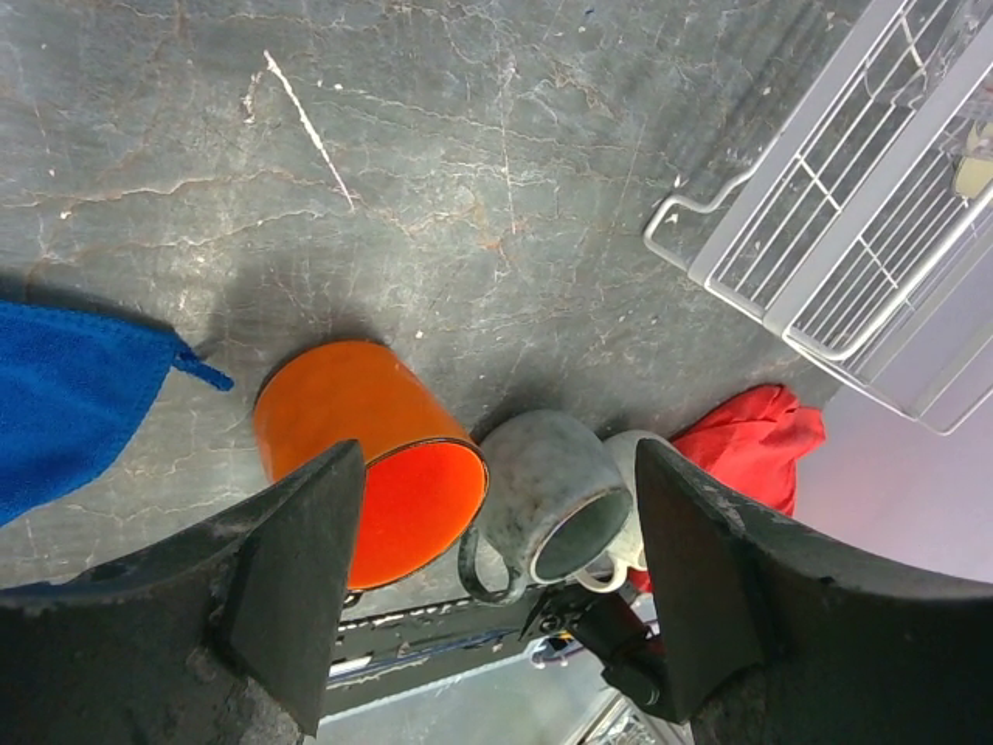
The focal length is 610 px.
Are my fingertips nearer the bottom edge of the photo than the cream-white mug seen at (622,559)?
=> No.
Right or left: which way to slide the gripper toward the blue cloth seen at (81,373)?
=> My answer: left.
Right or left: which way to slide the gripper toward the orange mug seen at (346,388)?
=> My answer: left.
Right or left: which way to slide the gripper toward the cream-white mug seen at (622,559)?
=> My answer: right.
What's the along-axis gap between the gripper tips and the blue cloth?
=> Approx. 6.6 cm.
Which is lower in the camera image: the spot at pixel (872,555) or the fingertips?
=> The spot at pixel (872,555) is lower in the camera image.
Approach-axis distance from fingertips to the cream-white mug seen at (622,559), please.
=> The cream-white mug seen at (622,559): 10.1 cm.
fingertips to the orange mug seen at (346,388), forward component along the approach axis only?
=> 8.0 cm or so.
